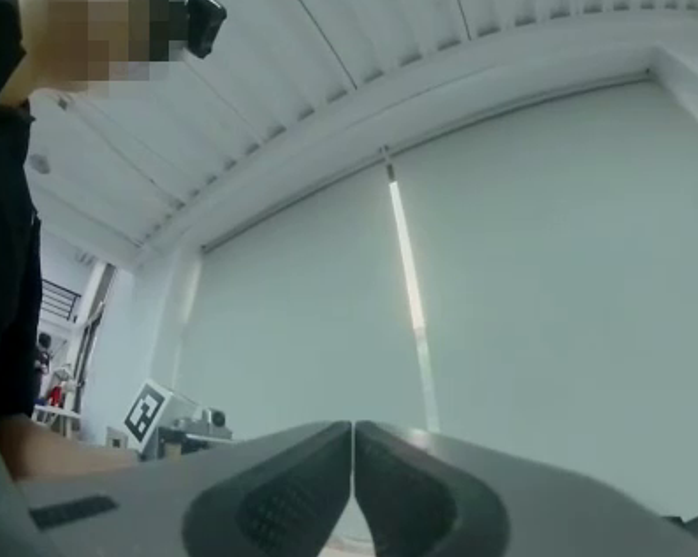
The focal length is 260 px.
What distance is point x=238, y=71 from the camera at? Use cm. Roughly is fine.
127 cm
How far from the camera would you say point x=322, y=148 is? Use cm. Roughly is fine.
152 cm
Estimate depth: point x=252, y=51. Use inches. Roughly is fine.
47 in
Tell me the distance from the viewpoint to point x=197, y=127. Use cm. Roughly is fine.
154 cm
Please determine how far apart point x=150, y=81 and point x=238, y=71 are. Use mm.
570 mm
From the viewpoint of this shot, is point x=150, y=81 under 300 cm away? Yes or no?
yes
